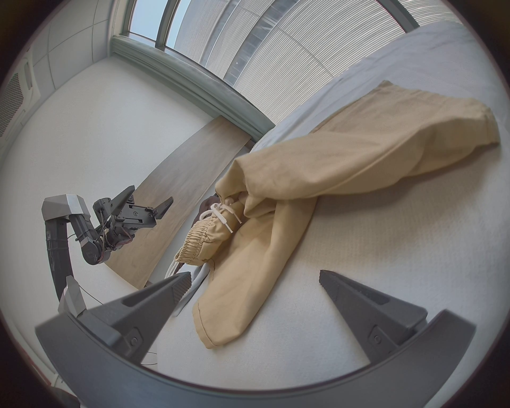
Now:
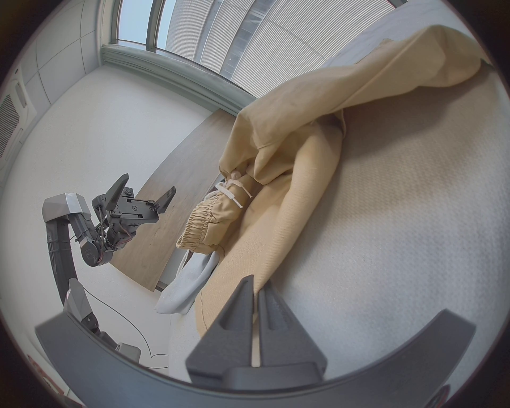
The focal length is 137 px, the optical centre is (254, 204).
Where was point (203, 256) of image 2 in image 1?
[196, 266]
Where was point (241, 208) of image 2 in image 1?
[231, 232]
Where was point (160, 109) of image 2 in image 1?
[162, 109]
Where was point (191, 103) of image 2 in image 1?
[193, 106]
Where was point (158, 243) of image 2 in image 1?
[149, 244]
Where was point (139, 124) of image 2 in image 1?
[140, 123]
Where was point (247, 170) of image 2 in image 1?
[240, 198]
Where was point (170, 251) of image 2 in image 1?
[160, 253]
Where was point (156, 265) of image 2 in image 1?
[146, 265]
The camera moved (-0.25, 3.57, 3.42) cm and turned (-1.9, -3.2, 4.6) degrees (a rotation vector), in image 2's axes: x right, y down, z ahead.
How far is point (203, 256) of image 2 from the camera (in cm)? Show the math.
Match in image 1: (196, 266)
Lens distortion: too large to triangulate
Depth ≈ 26.1 cm
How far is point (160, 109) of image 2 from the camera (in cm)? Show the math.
Match in image 1: (162, 109)
Lens distortion: too large to triangulate
Depth ≈ 95.4 cm
